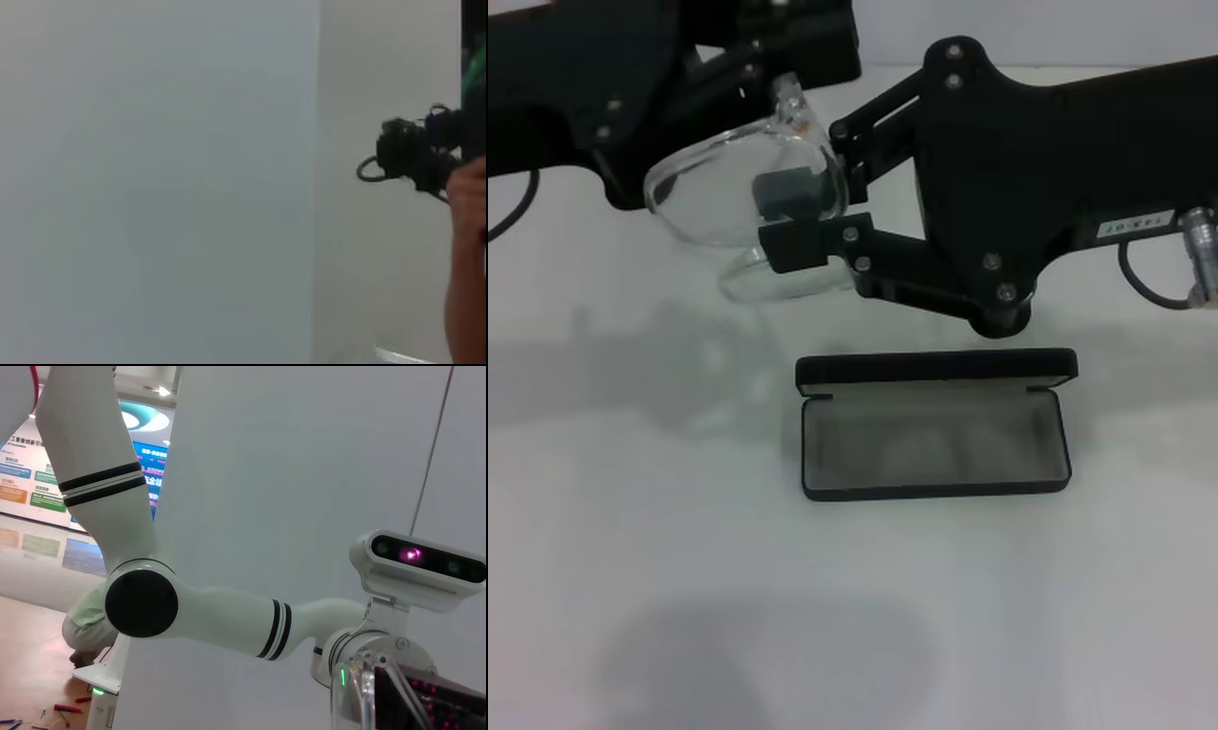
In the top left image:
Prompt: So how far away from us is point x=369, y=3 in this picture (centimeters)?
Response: 217.9

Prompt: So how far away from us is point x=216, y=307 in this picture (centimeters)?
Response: 85.3

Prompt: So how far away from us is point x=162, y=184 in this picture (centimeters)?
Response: 88.8

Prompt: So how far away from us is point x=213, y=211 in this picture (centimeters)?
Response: 88.0

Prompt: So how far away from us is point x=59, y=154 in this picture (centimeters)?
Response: 89.9

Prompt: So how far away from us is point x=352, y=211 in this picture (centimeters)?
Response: 203.2

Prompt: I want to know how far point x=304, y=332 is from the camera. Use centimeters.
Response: 85.1

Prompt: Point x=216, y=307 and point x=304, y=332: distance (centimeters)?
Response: 8.8

